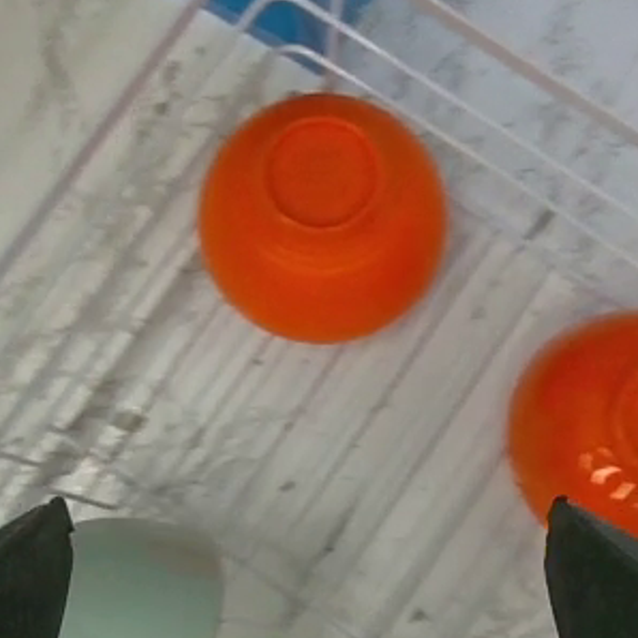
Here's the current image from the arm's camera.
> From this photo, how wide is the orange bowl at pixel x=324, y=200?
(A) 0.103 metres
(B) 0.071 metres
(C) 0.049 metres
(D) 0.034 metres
A
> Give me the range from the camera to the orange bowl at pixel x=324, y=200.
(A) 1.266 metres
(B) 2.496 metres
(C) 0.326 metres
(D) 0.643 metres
C
